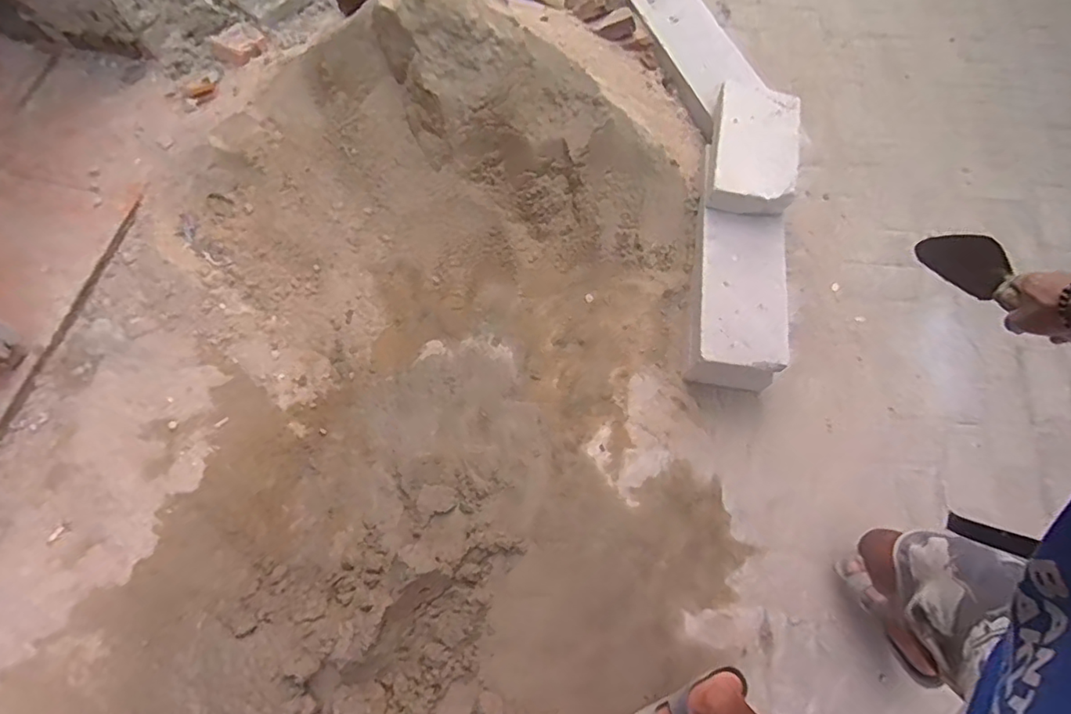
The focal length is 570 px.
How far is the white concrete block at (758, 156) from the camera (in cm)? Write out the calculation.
Endpoints: (750, 86), (750, 215)
Real size ≈ 31.7 cm
Apparent size = 215 − 86 = 129 px
Depth = focal length × real size ÷ apparent size = 570 × 31.7 ÷ 129 = 140.1 cm
